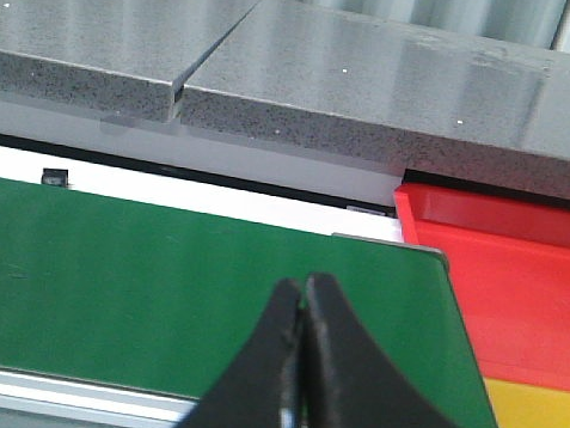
**Question:** Would you need to add to the yellow tray located at (550, 426)'s x-coordinate to reach the centre's x?
(A) yes
(B) no
**Answer:** B

**Question:** Poking the yellow tray located at (550, 426) so it moves away from the image's vertical centre line: right or left side?
(A) right
(B) left
**Answer:** B

